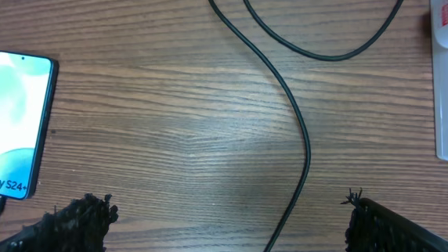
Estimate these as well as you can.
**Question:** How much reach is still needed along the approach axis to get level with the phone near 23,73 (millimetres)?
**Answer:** ~201 millimetres

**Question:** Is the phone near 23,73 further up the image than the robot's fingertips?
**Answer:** yep

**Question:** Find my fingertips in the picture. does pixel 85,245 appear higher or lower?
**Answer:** lower

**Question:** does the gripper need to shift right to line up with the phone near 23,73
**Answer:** nope

